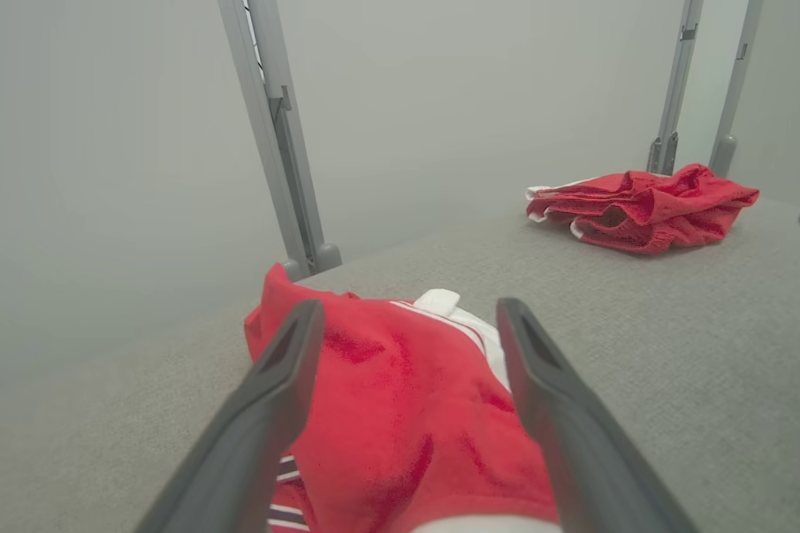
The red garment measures 7.0cm across.
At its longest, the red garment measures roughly 17.2cm.
